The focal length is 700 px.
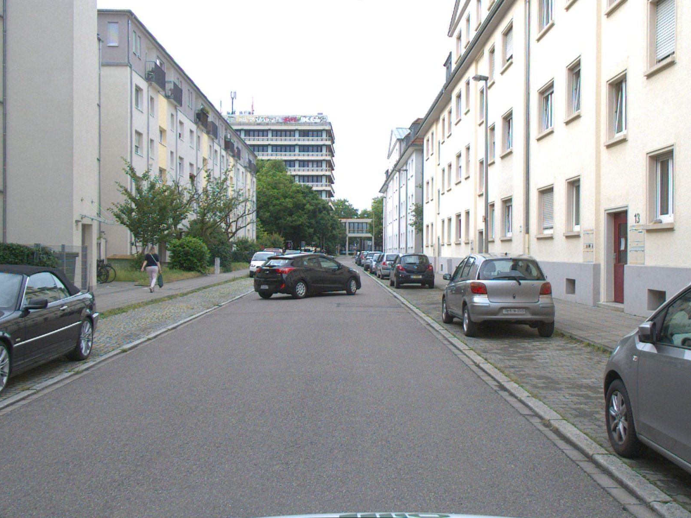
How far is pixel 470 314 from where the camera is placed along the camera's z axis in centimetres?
1284

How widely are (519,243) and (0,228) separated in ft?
57.5

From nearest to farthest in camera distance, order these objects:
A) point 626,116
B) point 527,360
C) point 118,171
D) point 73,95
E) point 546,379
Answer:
point 546,379 → point 527,360 → point 626,116 → point 73,95 → point 118,171

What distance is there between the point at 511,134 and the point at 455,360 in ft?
59.0

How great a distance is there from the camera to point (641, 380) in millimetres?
5001

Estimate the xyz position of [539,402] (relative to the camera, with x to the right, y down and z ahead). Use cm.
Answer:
(200, 141, 717)

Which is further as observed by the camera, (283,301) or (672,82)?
(283,301)

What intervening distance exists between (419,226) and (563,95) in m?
37.3

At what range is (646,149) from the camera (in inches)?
577

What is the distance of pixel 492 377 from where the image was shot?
29.0ft

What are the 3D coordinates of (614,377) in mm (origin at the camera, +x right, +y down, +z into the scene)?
(2191, 917, 5639)

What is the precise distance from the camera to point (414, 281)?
3020cm

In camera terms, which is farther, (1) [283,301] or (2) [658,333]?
(1) [283,301]

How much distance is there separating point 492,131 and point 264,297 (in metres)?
12.4

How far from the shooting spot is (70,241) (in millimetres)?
23287

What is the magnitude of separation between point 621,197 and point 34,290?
12812 mm

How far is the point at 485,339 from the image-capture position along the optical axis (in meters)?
12.7

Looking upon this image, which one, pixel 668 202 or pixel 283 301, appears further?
pixel 283 301

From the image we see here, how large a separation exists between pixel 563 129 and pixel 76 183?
15.8 m

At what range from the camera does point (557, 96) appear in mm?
20734

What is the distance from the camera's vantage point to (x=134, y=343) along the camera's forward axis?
12223 millimetres

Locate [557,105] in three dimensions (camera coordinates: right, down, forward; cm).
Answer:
(634, -438, 2071)

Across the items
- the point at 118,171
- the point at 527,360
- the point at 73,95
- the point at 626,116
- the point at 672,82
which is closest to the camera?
the point at 527,360
